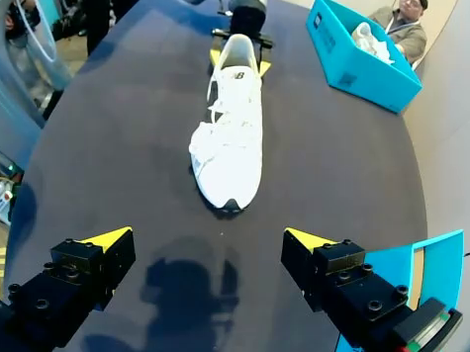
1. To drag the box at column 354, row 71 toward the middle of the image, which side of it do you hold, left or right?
left
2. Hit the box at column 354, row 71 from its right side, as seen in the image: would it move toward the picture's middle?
yes
